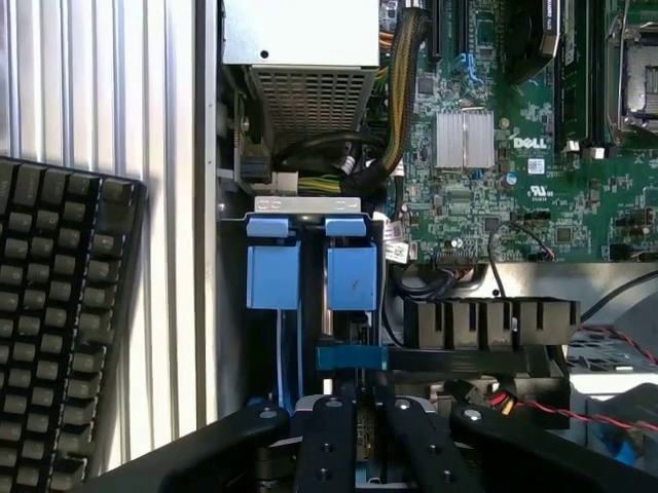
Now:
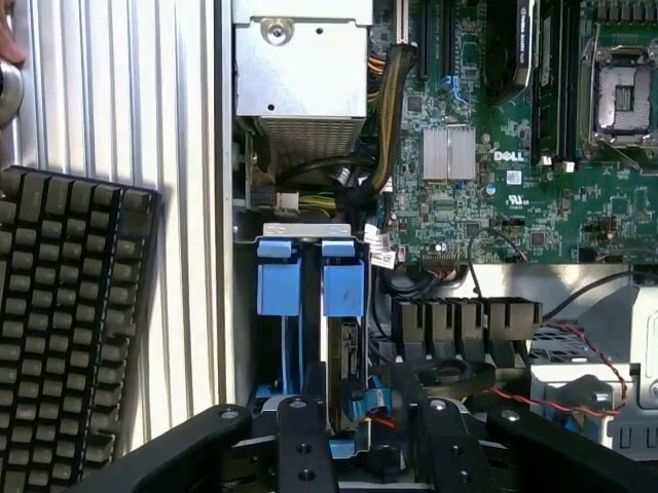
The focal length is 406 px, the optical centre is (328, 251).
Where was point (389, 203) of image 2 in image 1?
[400, 191]
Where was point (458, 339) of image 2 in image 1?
[483, 344]
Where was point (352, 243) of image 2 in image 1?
[362, 221]
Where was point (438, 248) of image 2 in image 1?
[454, 244]
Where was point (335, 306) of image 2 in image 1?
[342, 298]
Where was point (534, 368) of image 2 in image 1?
[573, 377]
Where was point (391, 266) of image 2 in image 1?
[403, 260]
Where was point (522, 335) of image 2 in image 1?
[558, 339]
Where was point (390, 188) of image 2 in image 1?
[401, 172]
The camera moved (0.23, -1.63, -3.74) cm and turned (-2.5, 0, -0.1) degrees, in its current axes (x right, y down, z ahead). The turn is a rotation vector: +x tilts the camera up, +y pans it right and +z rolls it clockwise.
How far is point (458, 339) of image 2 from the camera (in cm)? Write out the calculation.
In image 1: (483, 344)
Lens distortion: small
Corrected for the turn = (483, 344) rotated by (2.5, 0, 0.1) degrees = (481, 326)
Parallax in x = 481 - 458 = 23 px
Pixels from centre = 481 - 328 = 153 px
Depth = (focal length * move right - pixels from centre * move ahead) / parallax = (406 * 0.23 - 153 * (-3.74)) / 23 = (93.38 - (-572.22)) / 23 = 665.6 / 23 = 28.9 cm
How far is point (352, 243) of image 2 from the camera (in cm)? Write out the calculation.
In image 1: (362, 221)
Lens distortion: small
Corrected for the turn = (362, 221) rotated by (2.5, 0, 0.1) degrees = (362, 203)
Parallax in y = 203 - 243 = -40 px
Pixels from centre = 203 - 251 = -48 px
Depth = (focal length * move down - pixels from centre * move ahead) / parallax = (406 * (-1.63) - (-48) * (-3.74)) / (-40) = (-661.78 - 179.52) / (-40) = -841.3 / (-40) = 21.0 cm
